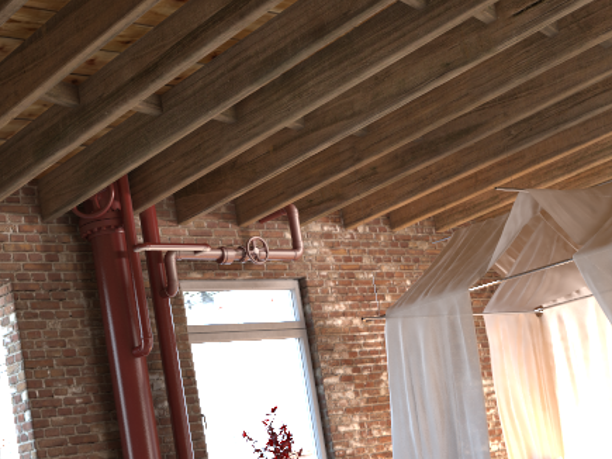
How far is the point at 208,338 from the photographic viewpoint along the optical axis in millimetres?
9311

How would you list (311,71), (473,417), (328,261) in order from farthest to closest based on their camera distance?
(328,261), (473,417), (311,71)

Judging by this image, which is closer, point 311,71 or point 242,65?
point 242,65

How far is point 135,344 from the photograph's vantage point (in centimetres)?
836

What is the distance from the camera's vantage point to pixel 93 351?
27.8 feet

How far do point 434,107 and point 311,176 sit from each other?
120 centimetres

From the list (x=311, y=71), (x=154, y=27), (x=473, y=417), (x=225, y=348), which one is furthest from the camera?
(x=225, y=348)

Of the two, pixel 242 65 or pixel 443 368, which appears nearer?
pixel 242 65

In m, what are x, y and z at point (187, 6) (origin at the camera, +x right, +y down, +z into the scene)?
(-0.61, -1.10, 6.44)

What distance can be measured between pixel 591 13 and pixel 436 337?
222cm

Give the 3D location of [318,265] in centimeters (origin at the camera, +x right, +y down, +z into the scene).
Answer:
(10, 30, 1021)

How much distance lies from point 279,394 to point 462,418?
1991mm

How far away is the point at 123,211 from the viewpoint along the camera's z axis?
8432mm

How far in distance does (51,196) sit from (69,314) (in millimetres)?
805

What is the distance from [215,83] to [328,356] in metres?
3.45

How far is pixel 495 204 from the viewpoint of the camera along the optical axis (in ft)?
35.7

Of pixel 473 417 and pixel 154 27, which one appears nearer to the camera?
pixel 154 27

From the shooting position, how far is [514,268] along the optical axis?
30.2ft

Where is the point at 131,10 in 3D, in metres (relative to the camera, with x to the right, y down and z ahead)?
(-0.80, -0.98, 5.79)

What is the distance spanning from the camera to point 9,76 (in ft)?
21.5

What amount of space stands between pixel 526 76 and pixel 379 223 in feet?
10.6

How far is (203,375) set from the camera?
362 inches

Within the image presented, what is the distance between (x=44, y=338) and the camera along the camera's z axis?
825 cm
